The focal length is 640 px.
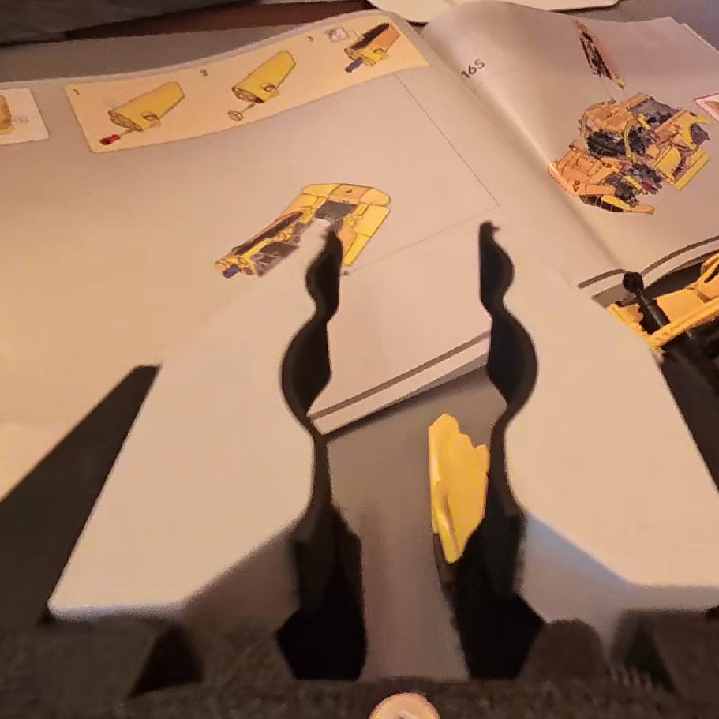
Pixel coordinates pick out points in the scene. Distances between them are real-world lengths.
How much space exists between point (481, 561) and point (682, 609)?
13.4 centimetres

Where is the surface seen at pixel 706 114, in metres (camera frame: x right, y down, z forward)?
(0.226, -0.160, 0.379)

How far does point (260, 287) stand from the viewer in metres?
0.113

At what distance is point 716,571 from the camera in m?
0.065

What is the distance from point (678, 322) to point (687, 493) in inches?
5.70

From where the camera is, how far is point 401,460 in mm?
215

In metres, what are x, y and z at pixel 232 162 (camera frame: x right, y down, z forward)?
(-0.052, -0.084, 0.264)

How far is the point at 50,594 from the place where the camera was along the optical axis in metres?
0.069

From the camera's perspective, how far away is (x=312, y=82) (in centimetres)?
28.6

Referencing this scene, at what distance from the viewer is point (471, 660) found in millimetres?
185

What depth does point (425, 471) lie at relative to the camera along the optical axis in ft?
0.701

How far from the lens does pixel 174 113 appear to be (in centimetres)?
27.4

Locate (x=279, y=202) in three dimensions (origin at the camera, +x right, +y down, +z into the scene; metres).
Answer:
(-0.031, -0.065, 0.256)

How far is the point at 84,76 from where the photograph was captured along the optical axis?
282 mm
